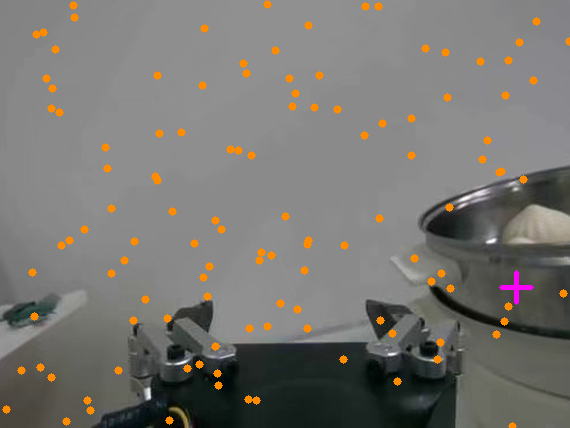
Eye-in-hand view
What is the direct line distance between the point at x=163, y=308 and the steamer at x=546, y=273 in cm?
64.0 cm

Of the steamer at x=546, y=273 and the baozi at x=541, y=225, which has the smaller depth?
The steamer

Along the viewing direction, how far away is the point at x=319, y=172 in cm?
67.3 cm

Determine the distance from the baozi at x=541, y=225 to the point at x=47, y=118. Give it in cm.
79.9 cm

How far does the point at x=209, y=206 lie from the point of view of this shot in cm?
69.7 cm

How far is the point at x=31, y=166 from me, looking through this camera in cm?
71.2 cm

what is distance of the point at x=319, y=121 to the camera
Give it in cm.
66.1 cm

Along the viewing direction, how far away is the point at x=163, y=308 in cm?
73.4 cm

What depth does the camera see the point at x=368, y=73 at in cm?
64.3 cm

